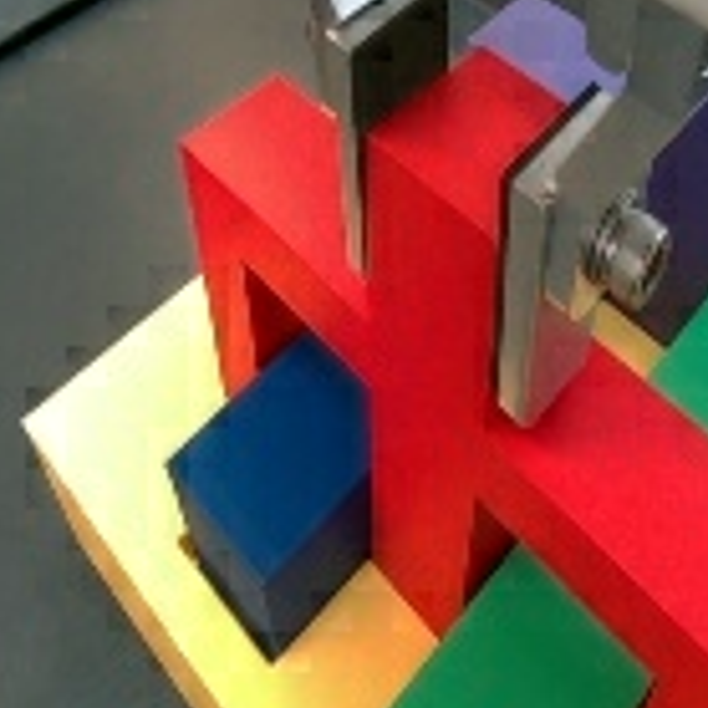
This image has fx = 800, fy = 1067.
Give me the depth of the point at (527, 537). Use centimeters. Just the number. 14.6
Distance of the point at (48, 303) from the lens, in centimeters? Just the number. 34.1
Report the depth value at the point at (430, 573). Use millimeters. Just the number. 183
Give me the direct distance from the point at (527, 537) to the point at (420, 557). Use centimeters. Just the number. 4.4
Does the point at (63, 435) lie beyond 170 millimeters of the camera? yes
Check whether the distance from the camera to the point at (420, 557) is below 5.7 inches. no
